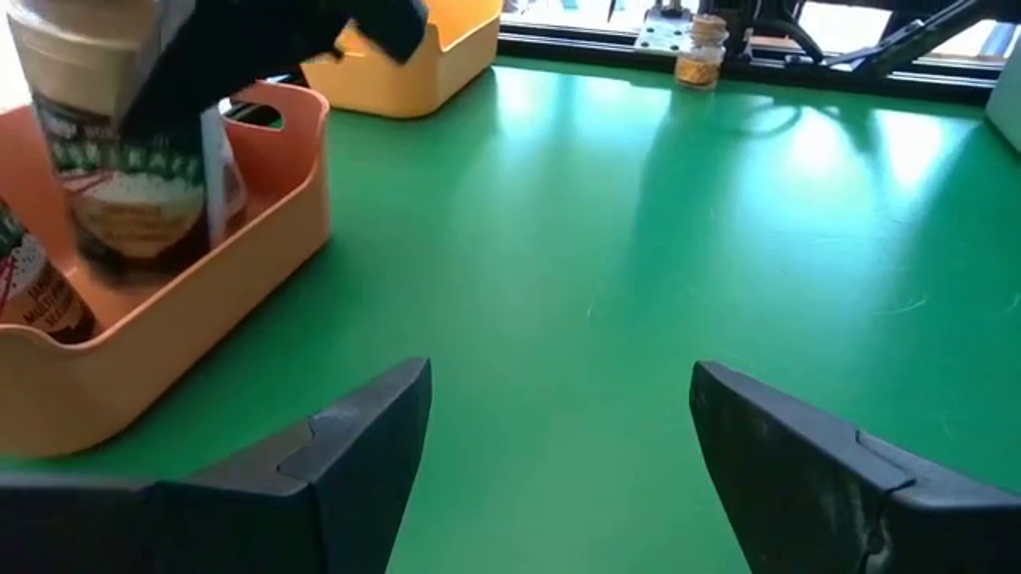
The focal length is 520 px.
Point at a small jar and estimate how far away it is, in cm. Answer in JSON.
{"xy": [696, 72], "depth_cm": 48.4}
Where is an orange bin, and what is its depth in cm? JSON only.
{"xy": [367, 85], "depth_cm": 41.7}
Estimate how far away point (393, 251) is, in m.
0.299
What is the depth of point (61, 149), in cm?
19.1
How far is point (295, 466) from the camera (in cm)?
6.2
